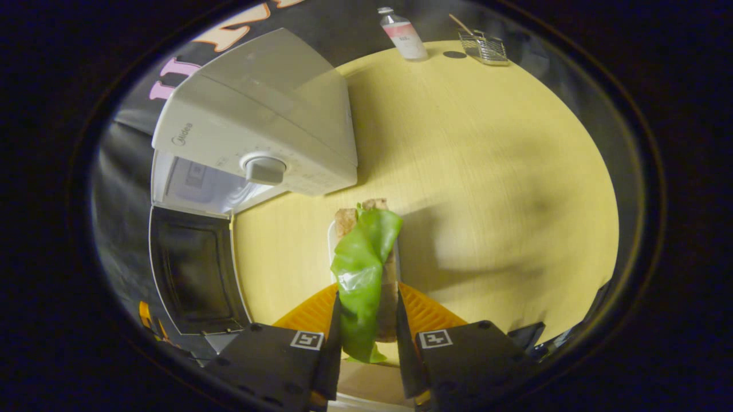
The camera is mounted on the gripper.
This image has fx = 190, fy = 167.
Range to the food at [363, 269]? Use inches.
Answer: It's roughly 4.1 in from the lens.
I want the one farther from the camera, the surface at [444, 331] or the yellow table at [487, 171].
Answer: The yellow table at [487, 171], I'd say.
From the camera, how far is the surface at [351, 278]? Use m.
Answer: It's about 0.104 m away.
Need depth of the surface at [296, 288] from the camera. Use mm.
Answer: The camera is 278 mm from the surface at [296, 288].
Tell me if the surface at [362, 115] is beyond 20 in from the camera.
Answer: no
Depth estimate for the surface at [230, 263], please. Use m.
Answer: Looks like 0.365 m.
